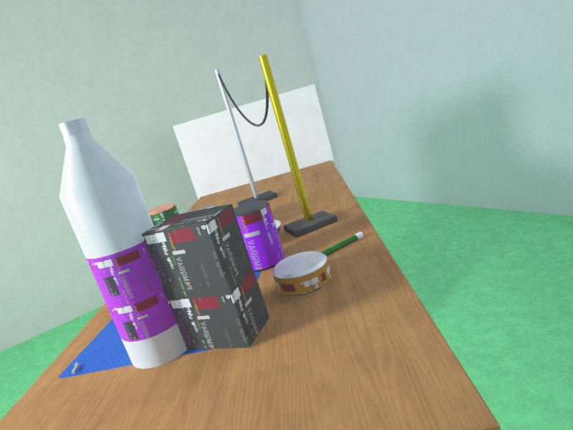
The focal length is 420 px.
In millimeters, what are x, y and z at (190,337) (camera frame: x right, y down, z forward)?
(-122, 156, 540)

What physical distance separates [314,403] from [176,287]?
221 millimetres

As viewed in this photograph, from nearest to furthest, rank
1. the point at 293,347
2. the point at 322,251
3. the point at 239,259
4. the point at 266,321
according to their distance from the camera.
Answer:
1. the point at 293,347
2. the point at 239,259
3. the point at 266,321
4. the point at 322,251

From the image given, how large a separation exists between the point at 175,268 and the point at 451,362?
0.316 m

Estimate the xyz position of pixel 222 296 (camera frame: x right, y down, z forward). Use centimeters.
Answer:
(-7.5, 9.6, 49.9)

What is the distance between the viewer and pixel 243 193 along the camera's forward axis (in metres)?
1.475

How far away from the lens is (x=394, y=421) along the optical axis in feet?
1.132

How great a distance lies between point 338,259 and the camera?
695 mm

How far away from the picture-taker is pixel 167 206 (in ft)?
2.983

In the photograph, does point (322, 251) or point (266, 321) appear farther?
point (322, 251)

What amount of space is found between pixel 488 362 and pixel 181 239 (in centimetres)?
163.6

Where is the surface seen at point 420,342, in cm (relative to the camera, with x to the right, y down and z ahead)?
(13.6, 13.0, 43.1)

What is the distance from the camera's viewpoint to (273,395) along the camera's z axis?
0.418m

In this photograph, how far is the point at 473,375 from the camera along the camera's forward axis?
5.473 ft

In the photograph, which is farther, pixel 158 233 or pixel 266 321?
pixel 266 321

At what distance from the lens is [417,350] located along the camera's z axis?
1.383 feet

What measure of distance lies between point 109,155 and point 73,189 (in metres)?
0.057

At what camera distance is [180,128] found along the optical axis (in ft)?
5.245

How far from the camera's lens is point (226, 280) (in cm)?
49.0

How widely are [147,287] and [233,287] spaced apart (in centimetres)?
10.6

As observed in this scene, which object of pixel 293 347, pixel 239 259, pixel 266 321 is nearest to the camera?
pixel 293 347

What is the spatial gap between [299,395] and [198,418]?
103mm
